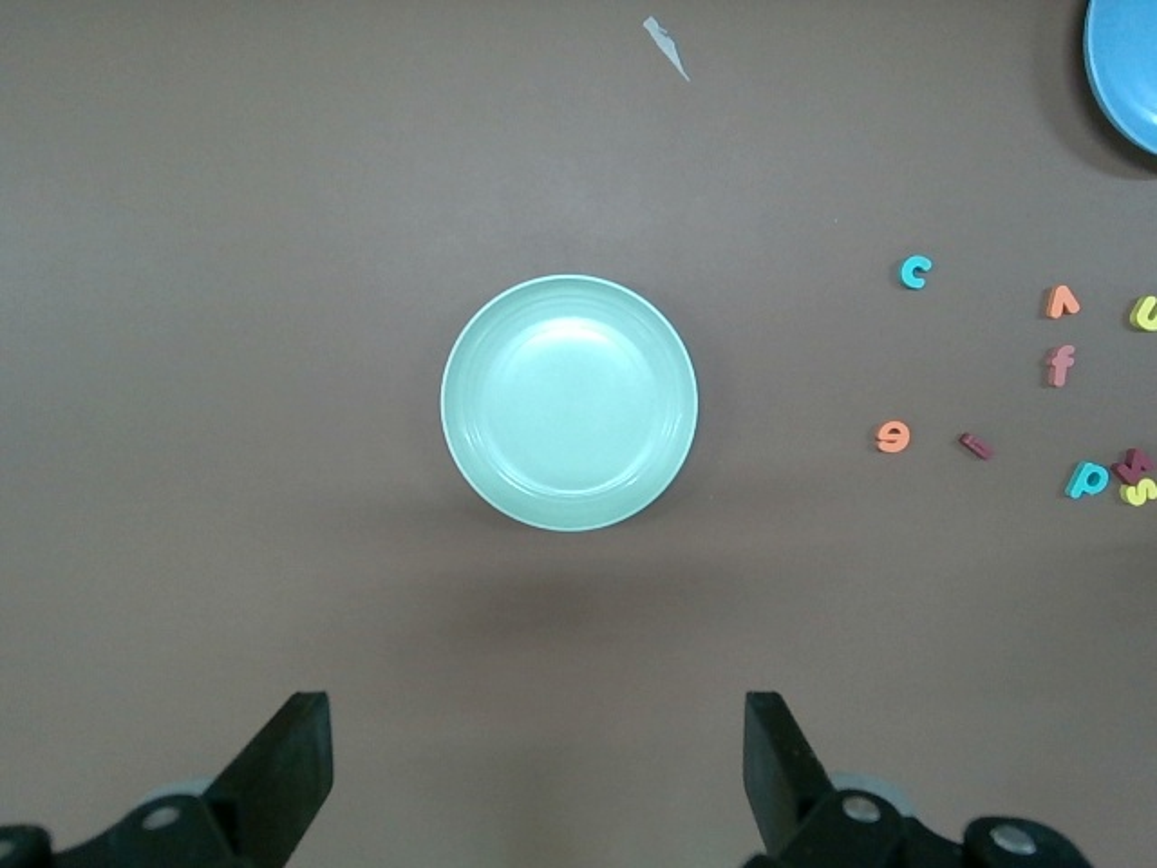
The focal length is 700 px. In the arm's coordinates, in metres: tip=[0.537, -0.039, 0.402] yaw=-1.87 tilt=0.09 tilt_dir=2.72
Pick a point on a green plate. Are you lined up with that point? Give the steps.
Green plate: pixel (568, 404)
Spot straight below the gripper: (576, 432)
Gap right in the image ≈ -0.007 m
Gap up in the image ≈ 0.022 m
Image right, in the arm's axes = (cos(yaw), sin(yaw)) = (cos(-1.87), sin(-1.87)) = (-0.295, -0.956)
Image up, in the arm's axes = (-sin(yaw), cos(yaw)) = (0.956, -0.295)
Move = gap right · image right + gap up · image up = -0.007 · (-0.295, -0.956) + 0.022 · (0.956, -0.295) = (0.023, 0.000) m
New position = tip + move = (0.537, -0.039) + (0.023, 0.000) = (0.560, -0.039) m
Length of the move = √(0.023² + 0.000²) = 0.023 m
Lined up (within 0.02 m)? 0.023 ≥ 0.02, so no
